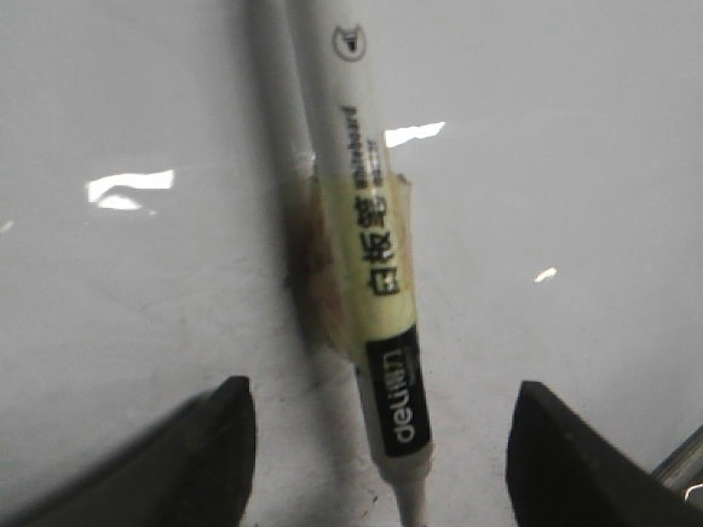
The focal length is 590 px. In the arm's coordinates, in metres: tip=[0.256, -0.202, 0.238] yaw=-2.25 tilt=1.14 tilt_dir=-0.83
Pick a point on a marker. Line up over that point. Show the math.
Marker: at (329, 27)
Spot straight below the gripper: (320, 508)
Error right in the picture ≈ -0.029 m
Error up in the picture ≈ 0.049 m
Picture right, in the arm's axes = (cos(yaw), sin(yaw)) = (cos(-2.25), sin(-2.25)) = (-0.628, -0.778)
Picture up, in the arm's axes = (-sin(yaw), cos(yaw)) = (0.778, -0.628)
Move = error right * picture right + error up * picture up = -0.029 * (-0.628, -0.778) + 0.049 * (0.778, -0.628) = (0.056, -0.008) m
New position = tip + move = (0.256, -0.202) + (0.056, -0.008) = (0.312, -0.210) m
Distance to move = sqrt(0.056^2 + (-0.008)^2) = 0.057 m
Lined up already (within 0.02 m)? 0.057 >= 0.02, so no
